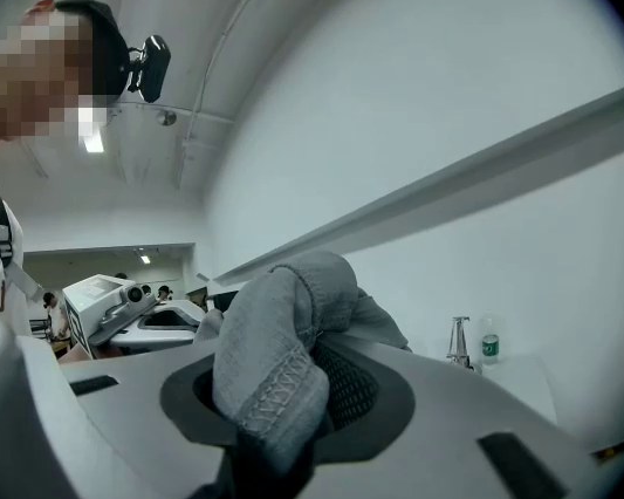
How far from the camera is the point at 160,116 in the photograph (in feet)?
3.37

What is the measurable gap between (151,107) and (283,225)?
1775 millimetres

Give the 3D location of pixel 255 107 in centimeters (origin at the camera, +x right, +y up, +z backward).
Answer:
(-45.9, 124.4, -124.9)

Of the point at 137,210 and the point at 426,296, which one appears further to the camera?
the point at 137,210

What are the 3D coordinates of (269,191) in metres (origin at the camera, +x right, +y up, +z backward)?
(-0.286, 0.403, -1.168)

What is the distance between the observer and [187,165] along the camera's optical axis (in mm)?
2045

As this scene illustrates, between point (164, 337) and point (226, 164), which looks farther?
point (226, 164)

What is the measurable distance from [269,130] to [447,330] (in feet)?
5.09

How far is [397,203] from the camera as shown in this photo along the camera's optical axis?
2.434ft

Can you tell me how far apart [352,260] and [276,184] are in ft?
2.23

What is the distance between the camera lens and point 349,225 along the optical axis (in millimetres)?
930

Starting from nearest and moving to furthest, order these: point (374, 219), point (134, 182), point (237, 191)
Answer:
point (374, 219) → point (237, 191) → point (134, 182)

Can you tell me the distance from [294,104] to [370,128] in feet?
1.98

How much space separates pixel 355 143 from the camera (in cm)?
68.3

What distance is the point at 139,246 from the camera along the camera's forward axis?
1965 mm

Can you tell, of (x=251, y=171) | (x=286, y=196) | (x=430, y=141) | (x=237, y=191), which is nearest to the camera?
(x=430, y=141)

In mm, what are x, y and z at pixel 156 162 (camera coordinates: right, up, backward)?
(-2273, 1315, -1892)

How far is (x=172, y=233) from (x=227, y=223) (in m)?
1.35

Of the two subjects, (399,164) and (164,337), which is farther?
(399,164)

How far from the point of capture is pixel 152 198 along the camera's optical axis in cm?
214.2

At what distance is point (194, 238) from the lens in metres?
2.52

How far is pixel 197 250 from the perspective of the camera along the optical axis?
2502 millimetres

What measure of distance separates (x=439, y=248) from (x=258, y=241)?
1157 millimetres
